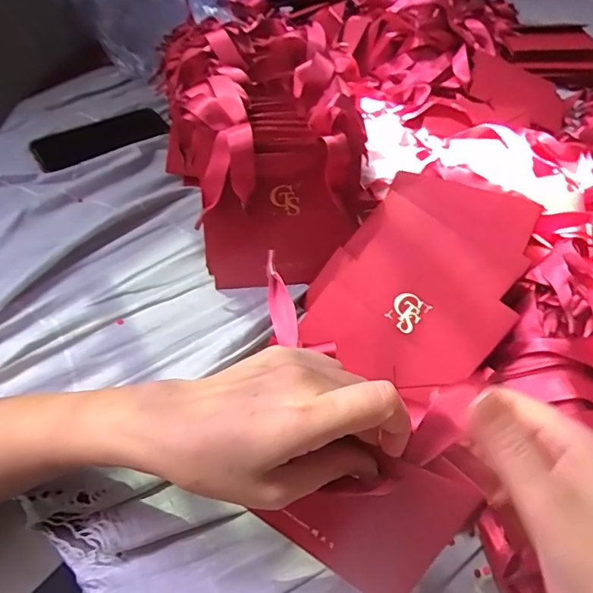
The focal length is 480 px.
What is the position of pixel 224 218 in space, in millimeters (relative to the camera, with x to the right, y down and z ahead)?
(-65, -70, 431)

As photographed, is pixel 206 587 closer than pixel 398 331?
Yes

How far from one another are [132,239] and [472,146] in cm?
38.7

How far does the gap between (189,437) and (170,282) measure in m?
0.28

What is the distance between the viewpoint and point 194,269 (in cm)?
48.3

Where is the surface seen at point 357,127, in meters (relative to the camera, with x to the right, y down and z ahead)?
(0.053, -0.148, 0.417)

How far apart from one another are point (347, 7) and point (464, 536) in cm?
76.8

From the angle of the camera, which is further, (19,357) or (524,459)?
(19,357)

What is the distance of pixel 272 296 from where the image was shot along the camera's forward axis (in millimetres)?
304

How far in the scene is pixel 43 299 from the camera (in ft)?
1.46

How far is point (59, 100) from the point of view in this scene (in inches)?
26.08

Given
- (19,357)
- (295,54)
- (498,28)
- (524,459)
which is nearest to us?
(524,459)

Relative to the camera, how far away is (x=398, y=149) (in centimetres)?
63.5

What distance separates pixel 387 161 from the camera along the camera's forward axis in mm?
610

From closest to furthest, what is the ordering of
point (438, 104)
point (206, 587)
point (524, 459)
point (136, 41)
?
point (524, 459), point (206, 587), point (438, 104), point (136, 41)

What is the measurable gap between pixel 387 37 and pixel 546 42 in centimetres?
31.0

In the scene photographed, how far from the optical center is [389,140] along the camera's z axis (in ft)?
2.09

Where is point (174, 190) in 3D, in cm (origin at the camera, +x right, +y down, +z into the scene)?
(-14.0, -12.2, 54.8)

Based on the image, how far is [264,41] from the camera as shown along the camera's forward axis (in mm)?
530

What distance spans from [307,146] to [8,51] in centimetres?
87.4

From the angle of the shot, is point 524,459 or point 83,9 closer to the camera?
point 524,459

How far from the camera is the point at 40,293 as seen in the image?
1.471 ft

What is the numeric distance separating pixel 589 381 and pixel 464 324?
0.10 metres
